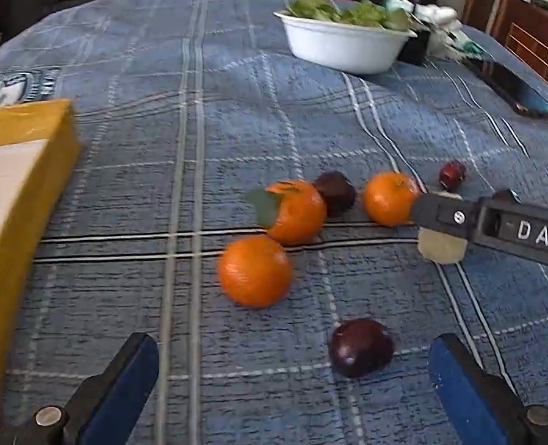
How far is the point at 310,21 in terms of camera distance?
309mm

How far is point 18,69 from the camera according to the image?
37.7cm

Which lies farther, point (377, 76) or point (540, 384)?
point (377, 76)

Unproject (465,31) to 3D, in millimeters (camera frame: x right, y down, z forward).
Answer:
(353, -364, 573)

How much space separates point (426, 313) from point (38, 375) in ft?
0.656

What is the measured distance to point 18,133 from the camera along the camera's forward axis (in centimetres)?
25.3

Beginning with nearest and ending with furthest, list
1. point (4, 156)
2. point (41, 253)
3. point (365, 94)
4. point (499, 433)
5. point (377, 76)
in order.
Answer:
point (499, 433) < point (41, 253) < point (4, 156) < point (365, 94) < point (377, 76)

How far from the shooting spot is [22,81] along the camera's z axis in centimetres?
34.1

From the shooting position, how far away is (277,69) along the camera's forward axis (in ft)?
1.132

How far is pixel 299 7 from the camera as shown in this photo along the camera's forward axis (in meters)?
0.363

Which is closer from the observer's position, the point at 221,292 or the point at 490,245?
the point at 490,245

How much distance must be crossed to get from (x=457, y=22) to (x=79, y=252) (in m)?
0.517

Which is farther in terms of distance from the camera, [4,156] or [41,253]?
[4,156]

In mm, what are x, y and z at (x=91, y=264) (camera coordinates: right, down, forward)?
(-103, 23, 194)

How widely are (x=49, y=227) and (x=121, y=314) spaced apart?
0.286 ft

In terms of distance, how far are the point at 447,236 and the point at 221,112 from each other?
196mm

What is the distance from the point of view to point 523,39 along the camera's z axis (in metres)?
1.002

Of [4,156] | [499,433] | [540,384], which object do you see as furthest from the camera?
[4,156]

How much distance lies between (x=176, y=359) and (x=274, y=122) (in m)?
0.191

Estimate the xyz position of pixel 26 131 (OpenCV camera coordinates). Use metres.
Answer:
(-0.204, -0.075, 0.254)

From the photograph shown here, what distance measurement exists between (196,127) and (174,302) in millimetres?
158

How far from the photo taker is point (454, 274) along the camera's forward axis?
0.203 metres

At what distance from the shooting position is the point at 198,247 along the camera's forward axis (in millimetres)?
207
